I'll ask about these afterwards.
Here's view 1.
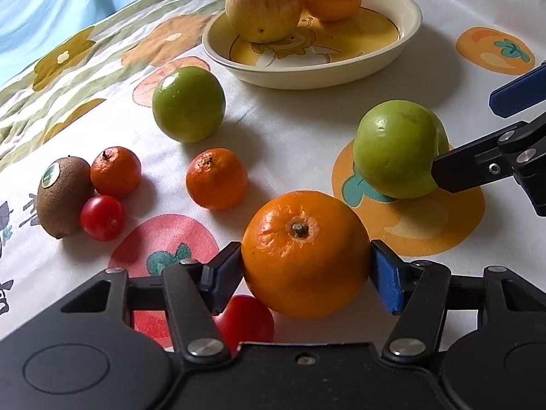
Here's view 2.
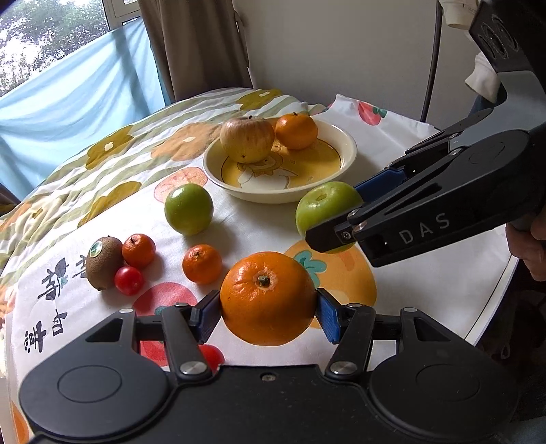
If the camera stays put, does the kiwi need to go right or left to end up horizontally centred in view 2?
right
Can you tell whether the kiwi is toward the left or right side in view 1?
left
